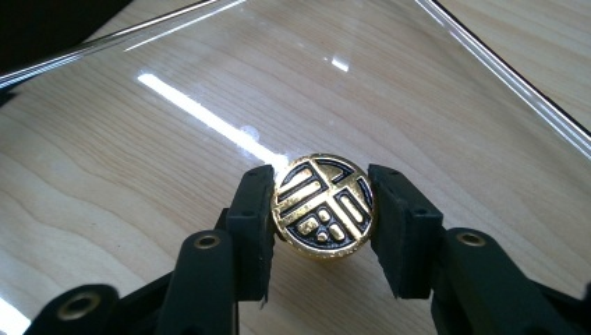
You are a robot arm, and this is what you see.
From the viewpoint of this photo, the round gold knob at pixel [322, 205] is 8.8cm away.
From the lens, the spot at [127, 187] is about 13.7cm away.
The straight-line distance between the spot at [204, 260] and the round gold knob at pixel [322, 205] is 3.9cm.
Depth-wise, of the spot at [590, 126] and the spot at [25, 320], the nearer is the spot at [25, 320].
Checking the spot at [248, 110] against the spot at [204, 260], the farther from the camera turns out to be the spot at [248, 110].
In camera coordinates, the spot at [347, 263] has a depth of 12.7cm.
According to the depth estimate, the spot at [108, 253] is 12.7cm from the camera.
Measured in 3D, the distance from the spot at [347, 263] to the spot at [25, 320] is 12.8cm.
